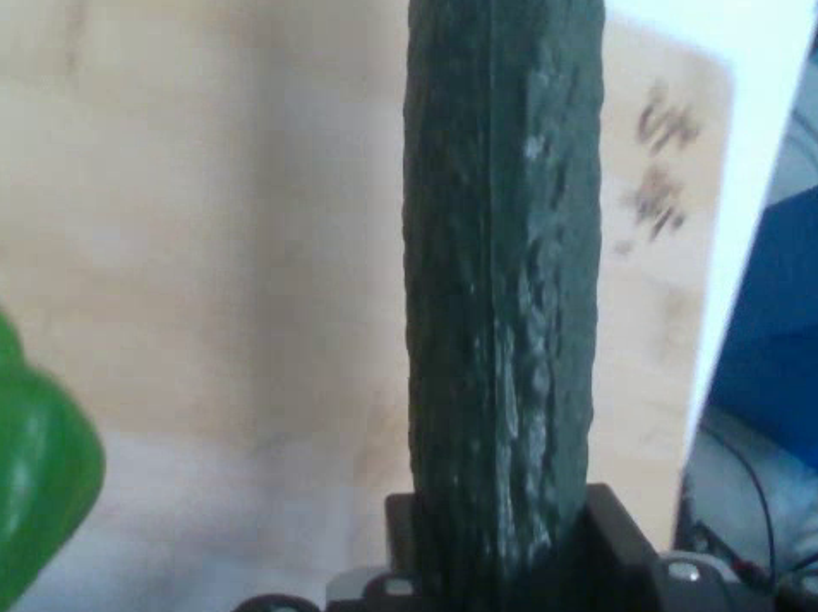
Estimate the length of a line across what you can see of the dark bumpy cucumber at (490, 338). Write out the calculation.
Real size: about 2.9 cm
Edges: (407, 338), (596, 339)
Size in pixels = sqrt((596 - 407)^2 + (339 - 338)^2) = 189 px
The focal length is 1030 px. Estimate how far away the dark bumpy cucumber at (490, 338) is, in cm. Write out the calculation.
Distance = focal length * real size / size in pixels = 1030 * 2.9 / 189 = 15.8 cm
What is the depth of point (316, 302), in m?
0.252
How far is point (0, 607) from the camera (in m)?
0.172
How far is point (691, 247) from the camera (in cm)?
28.7
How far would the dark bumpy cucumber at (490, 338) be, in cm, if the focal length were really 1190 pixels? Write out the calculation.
Distance = focal length * real size / size in pixels = 1190 * 2.9 / 189 = 18.3 cm
